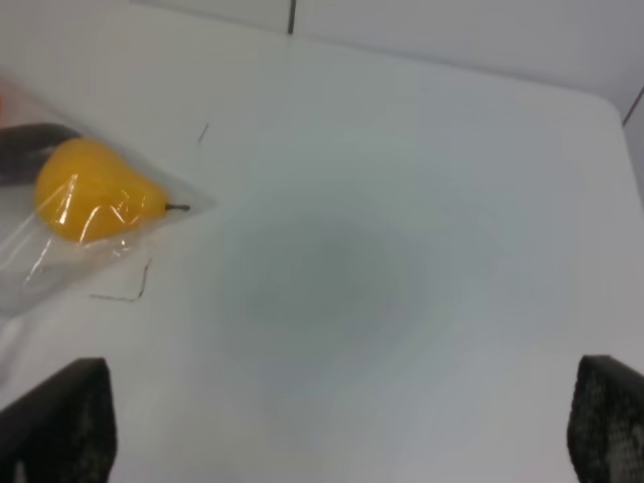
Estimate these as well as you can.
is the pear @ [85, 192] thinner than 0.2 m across Yes.
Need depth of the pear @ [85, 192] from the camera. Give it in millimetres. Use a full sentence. From the lens, the pear @ [85, 192] is about 469 mm away.
